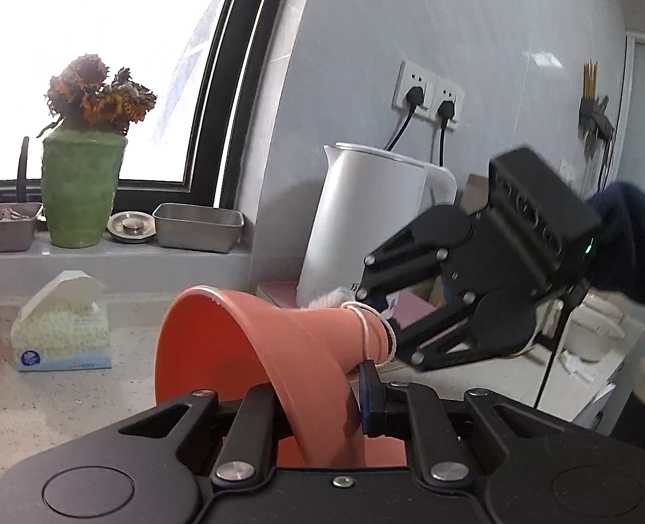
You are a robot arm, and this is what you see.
Of pixel (486,372) and pixel (90,322), the one nearer the lens is pixel (90,322).
The distance of pixel (499,11) from pixel (90,322) is about 906 mm.
In this photo, of pixel (158,104) and pixel (563,293), the more distant one is pixel (158,104).
The distance between the lens and pixel (499,11) is 582 mm.
The scene depth at pixel (607,341) is 579 mm.
Pixel (150,371) appears at a camera distance of 376 mm.
Going straight from pixel (486,372) to pixel (563,293) covers 386 mm.
